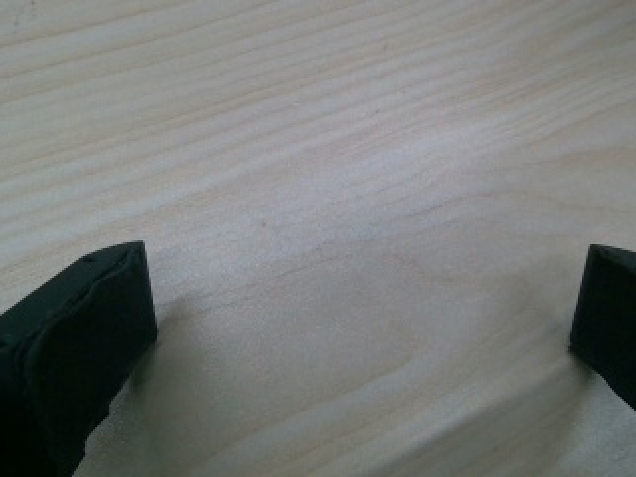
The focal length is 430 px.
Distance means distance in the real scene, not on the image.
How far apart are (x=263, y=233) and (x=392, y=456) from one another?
0.187 feet

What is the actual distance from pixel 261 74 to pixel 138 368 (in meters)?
0.090

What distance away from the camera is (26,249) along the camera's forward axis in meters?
0.106

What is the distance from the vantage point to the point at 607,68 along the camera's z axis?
13.0 cm

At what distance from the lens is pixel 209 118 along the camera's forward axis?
124 millimetres

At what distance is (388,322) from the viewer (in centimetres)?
9.6

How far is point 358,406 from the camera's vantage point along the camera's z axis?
3.49 inches

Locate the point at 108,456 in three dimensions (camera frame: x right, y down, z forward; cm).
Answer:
(-4.1, 4.3, 8.5)

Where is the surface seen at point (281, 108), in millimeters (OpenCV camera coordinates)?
(-11, -38, 125)

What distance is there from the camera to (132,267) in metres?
0.077

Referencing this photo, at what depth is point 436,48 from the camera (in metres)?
0.136

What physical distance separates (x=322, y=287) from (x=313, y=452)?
0.035 m

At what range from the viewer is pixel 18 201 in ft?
0.370

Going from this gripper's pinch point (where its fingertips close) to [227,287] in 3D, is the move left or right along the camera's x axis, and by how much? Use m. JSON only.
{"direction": "left", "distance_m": 0.032}

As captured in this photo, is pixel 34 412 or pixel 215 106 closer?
pixel 34 412

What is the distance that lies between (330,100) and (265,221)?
44 millimetres

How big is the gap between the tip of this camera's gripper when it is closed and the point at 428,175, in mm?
30

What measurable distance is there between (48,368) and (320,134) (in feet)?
0.284

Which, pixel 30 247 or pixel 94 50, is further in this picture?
pixel 94 50

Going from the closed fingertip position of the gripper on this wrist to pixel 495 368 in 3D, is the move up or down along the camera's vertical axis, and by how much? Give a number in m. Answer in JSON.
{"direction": "down", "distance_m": 0.020}

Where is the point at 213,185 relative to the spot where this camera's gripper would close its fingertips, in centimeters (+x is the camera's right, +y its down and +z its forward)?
(-3.8, -2.1, 0.0)

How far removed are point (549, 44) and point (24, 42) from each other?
0.556 feet

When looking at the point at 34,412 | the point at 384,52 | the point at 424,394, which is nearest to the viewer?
the point at 34,412

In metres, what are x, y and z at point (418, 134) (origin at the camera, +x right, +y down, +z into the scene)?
(0.028, -0.029, 0.120)

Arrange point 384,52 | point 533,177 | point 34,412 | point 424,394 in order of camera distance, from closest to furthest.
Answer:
point 34,412 → point 424,394 → point 533,177 → point 384,52

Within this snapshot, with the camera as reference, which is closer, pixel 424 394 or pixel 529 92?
pixel 424 394

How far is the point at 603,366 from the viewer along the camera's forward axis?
7.8 centimetres
